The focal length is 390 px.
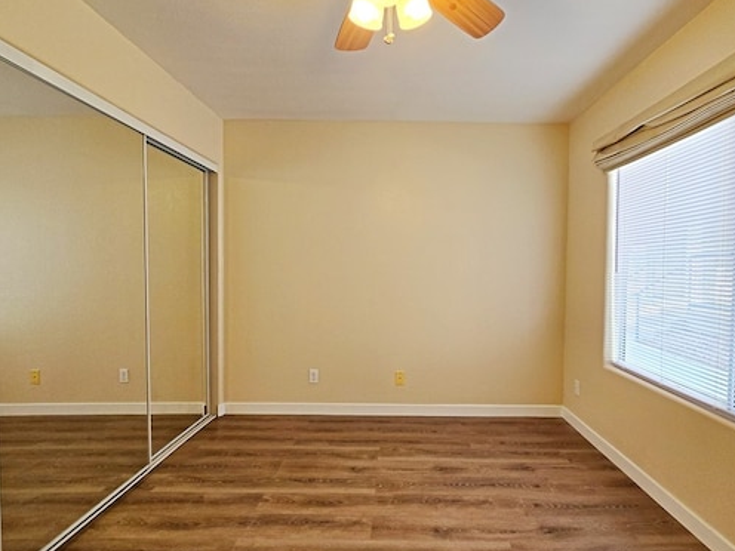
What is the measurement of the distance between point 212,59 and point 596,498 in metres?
3.40

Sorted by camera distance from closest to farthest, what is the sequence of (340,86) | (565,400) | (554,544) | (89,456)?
(554,544), (89,456), (340,86), (565,400)

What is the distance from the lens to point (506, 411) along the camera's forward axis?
3.32 metres

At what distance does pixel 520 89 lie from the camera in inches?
104

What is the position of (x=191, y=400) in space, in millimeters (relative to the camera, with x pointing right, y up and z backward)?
(-1341, -979, -3152)

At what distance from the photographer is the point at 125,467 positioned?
2.40 m

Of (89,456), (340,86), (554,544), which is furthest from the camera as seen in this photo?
(340,86)

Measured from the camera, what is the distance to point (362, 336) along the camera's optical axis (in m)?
3.44

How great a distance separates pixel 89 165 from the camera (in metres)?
2.14

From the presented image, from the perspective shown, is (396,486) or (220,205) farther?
(220,205)

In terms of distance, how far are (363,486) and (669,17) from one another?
9.75ft

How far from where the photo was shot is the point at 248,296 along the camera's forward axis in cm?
352

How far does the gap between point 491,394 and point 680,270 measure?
1838 millimetres

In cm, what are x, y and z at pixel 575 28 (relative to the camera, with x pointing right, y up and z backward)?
(108, 127, -195)

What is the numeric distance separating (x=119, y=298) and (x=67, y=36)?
1.28 m

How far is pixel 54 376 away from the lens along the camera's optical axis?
1929 mm

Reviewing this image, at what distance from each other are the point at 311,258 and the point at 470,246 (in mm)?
1384

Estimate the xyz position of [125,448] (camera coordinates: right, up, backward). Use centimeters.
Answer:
(-141, -102, -242)

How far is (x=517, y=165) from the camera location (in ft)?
10.8

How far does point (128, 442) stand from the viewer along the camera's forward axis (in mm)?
2439

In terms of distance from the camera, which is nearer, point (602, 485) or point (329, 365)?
point (602, 485)

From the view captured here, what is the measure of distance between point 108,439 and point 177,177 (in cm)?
174

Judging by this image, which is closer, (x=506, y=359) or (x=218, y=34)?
(x=218, y=34)
